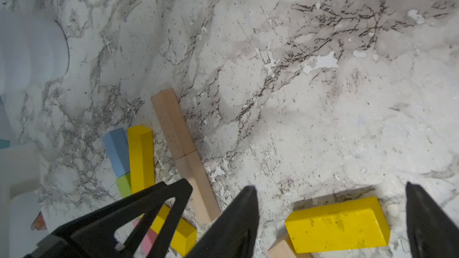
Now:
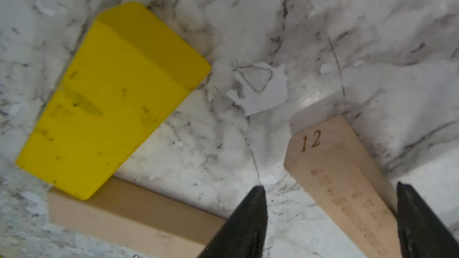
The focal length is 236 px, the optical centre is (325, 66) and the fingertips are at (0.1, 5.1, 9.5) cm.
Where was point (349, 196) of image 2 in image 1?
out of view
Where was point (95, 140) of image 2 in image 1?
[330, 237]
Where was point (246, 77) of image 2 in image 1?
[402, 243]
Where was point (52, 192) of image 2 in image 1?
[286, 241]
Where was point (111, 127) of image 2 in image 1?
[342, 237]
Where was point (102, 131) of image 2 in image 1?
[337, 236]
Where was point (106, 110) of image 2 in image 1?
[346, 231]
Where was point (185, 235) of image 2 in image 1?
out of view
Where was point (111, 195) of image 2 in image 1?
out of view
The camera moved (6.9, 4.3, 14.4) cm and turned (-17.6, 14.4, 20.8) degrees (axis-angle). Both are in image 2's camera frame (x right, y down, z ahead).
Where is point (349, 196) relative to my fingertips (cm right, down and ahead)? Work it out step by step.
In image 1: out of view, so can't triangulate
Depth by eye ~ 8.8 cm
Right of the camera ~ 0.9 cm
Down from the camera ~ 4.5 cm
Offset = (right, down, depth) - fingertips = (0.9, 4.5, 8.8) - (0.1, 5.1, 9.5) = (0.8, -0.6, -0.7) cm
Between the fingers? yes
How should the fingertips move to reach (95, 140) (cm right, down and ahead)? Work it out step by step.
In image 1: (330, 237)
Lens distortion: small
Corrected for the turn = (330, 237) rotated by (17.6, -14.4, -20.8) degrees = (315, 144)
Parallax in x = 315 - 95 = 220 px
Pixels from centre = 315 - 325 = -10 px
Depth = (focal length * move right - pixels from centre * move ahead) / parallax = (236 * 6.9 - (-10) * 14.4) / 220 = (1628.4 - (-144)) / 220 = 1772.4 / 220 = 8.1 cm
Right of the camera = (x - centre x) * depth / focal length = (95 - 325) * 8.1 / 236 = -7.9 cm
Down from the camera = (y - centre y) * depth / focal length = (140 - 66) * 8.1 / 236 = 2.5 cm
Offset = (right, down, depth) - fingertips = (-7.9, 2.5, 8.1) - (0.1, 5.1, 9.5) = (-8.0, -2.6, -1.4) cm
Between the fingers? no
